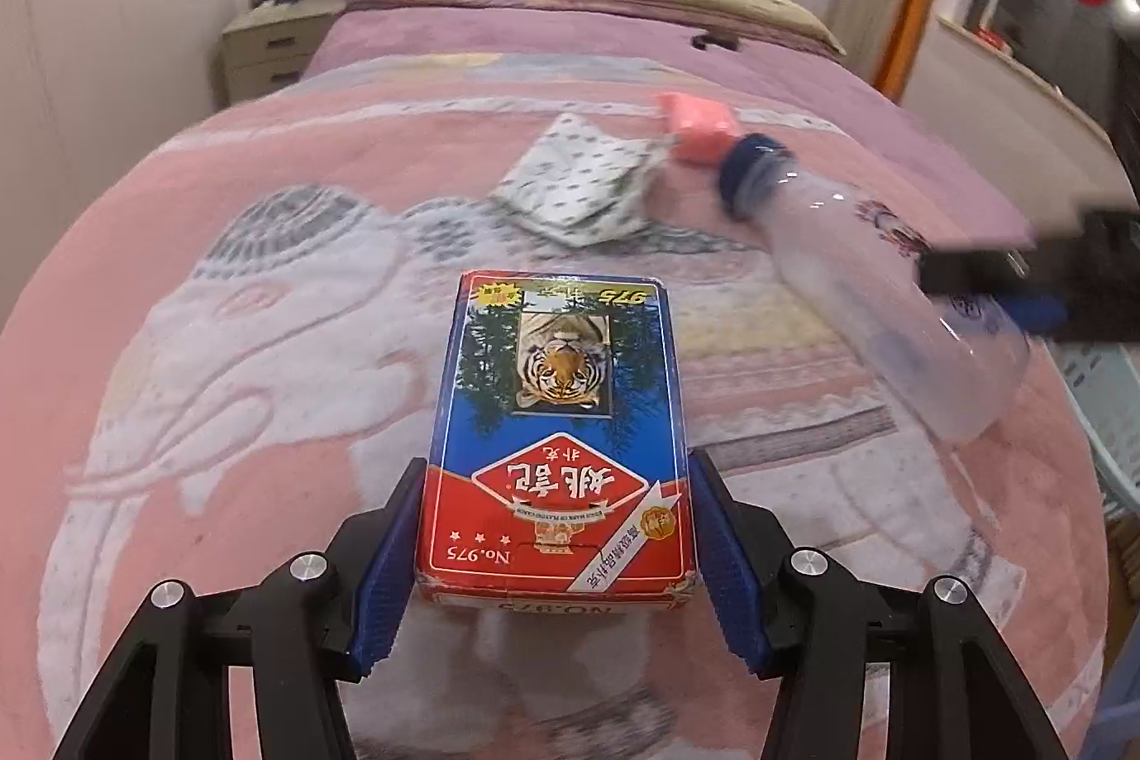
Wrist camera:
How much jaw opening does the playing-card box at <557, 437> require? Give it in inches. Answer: roughly 2.3 in
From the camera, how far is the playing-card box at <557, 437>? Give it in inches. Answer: roughly 4.5 in
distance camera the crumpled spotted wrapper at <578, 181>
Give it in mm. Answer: roughly 210 mm
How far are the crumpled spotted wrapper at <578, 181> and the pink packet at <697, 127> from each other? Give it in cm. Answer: roughly 8.2 cm
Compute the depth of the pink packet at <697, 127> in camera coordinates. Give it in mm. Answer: roughly 242 mm
